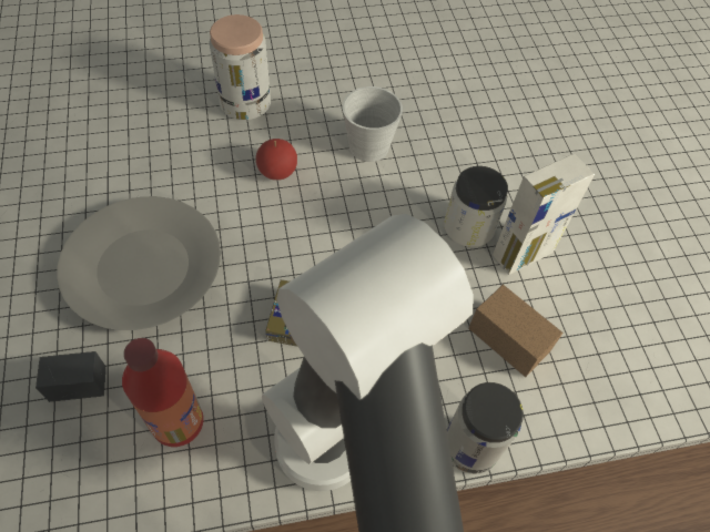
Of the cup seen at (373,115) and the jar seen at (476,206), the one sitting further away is the cup.
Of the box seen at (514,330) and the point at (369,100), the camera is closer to the box seen at (514,330).
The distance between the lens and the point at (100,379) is eight hundred three millimetres.
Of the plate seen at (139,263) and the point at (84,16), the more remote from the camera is the point at (84,16).
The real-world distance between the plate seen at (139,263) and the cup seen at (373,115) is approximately four hundred twenty-one millimetres.
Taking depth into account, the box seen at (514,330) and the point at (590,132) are four hundred forty-five millimetres apart.
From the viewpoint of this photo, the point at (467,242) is nine hundred forty-one millimetres away.
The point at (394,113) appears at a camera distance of one thousand ten millimetres.
